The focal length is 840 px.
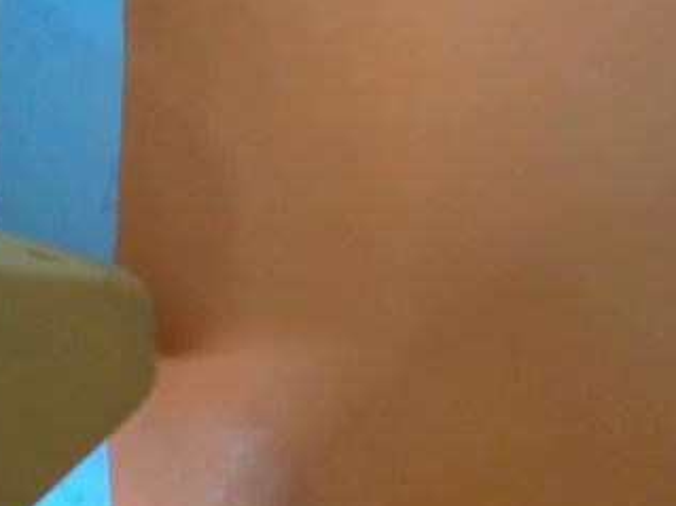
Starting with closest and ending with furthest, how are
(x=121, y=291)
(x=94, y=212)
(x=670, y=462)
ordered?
(x=670, y=462) → (x=121, y=291) → (x=94, y=212)

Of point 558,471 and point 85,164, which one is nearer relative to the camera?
point 558,471

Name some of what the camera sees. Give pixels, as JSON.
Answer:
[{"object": "raised paper", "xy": [482, 142]}]

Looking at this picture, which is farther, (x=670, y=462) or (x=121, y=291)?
(x=121, y=291)

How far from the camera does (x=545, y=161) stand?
0.077m

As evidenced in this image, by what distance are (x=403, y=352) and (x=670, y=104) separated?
0.031m

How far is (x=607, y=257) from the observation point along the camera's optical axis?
0.241 ft

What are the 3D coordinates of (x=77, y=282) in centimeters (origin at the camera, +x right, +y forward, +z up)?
(-2.7, 8.4, -0.3)

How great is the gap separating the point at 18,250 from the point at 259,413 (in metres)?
0.032

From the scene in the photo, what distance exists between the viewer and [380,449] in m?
0.084

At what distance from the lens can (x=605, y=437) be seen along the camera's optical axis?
0.239 ft

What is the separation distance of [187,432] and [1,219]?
0.166 ft

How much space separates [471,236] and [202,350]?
0.038 m

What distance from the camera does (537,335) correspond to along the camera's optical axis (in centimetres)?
7.6

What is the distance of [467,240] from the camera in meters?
0.080

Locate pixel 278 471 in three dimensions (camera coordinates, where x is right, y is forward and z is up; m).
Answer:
(-0.007, 0.091, -0.024)

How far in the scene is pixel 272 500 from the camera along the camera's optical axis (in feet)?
0.301

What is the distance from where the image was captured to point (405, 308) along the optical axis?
0.272 ft
